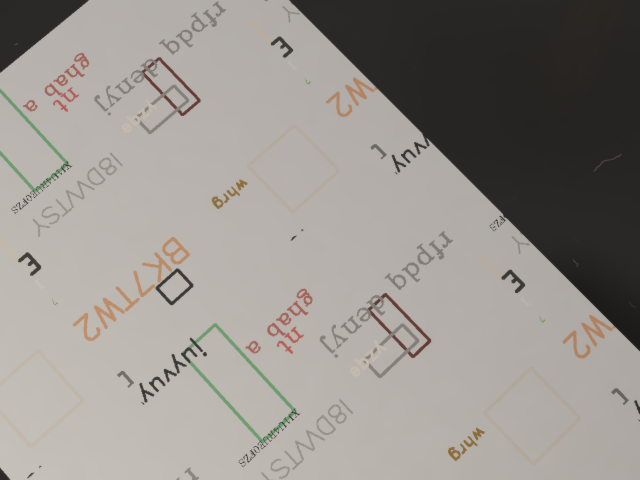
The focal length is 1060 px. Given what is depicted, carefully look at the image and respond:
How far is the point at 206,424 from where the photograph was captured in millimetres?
407

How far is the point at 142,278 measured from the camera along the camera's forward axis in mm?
419

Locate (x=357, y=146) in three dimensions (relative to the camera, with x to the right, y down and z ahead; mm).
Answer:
(15, -38, 433)

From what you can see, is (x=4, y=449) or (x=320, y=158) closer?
(x=4, y=449)

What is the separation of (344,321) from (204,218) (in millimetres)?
69

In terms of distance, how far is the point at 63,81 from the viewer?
0.437 m

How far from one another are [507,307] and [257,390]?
0.339 feet

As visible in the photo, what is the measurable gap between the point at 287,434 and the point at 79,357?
0.086 metres

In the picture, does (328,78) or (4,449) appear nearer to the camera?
(4,449)

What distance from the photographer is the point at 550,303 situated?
42.0 cm

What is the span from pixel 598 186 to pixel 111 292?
20.0 centimetres

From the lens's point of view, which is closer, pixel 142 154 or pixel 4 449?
pixel 4 449

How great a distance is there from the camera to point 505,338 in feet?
1.366

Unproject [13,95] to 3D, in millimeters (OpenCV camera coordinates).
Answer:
(-126, -59, 436)

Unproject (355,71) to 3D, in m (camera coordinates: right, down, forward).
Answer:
(0.015, -0.070, 0.440)

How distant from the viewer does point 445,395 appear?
0.411 m

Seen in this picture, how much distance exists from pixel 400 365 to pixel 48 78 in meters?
0.185

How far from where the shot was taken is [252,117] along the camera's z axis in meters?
0.435

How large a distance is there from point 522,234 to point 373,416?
3.70 inches

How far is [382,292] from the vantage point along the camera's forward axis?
420 millimetres

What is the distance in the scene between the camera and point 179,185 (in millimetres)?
428
